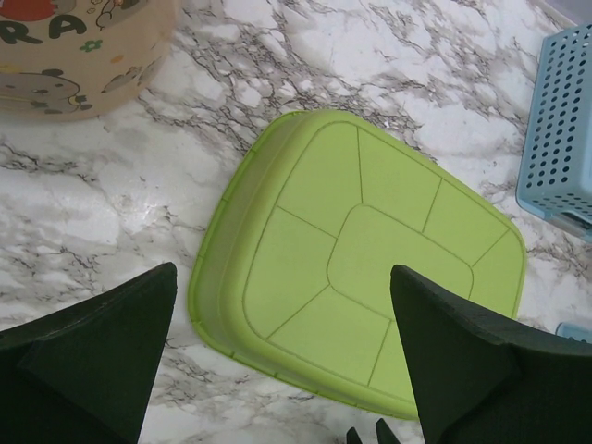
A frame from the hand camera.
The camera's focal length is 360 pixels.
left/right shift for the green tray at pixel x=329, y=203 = 3.4 cm to the right
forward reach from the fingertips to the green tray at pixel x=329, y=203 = 14.0 cm
